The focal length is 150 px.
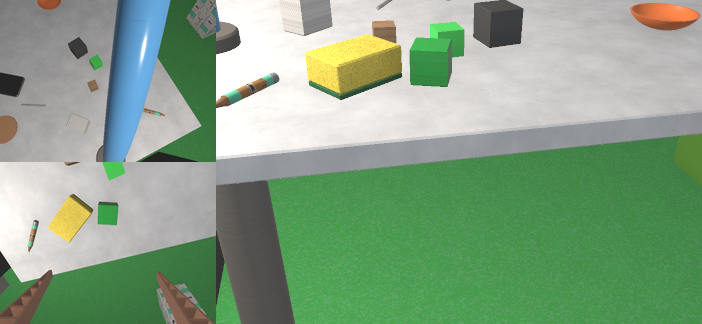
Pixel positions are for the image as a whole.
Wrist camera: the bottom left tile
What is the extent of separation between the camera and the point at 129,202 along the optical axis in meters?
0.352

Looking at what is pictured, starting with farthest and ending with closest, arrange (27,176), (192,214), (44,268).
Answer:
(44,268) → (192,214) → (27,176)

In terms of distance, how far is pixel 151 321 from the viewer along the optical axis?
1.709 meters

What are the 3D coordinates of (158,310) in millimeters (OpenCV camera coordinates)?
(561, 755, 1635)

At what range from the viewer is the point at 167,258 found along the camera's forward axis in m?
1.361

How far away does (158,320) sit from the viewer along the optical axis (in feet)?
5.584

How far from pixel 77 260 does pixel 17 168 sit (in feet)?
0.851

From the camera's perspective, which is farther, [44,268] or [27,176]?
[44,268]

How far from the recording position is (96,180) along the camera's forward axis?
332 millimetres

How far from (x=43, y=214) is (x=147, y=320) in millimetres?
1763

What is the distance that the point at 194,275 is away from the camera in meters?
1.436

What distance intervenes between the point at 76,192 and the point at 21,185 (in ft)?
0.415

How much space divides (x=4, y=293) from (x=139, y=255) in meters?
1.467

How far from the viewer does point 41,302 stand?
1596mm

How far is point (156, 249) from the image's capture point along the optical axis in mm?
403

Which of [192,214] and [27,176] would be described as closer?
[27,176]

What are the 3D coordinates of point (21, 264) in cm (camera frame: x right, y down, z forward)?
(-25.3, 6.1, 42.3)

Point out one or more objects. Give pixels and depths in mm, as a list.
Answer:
- block (107, 213): 319 mm
- cube (113, 167): 290 mm
- marker (32, 235): 374 mm
- sponge (70, 217): 327 mm
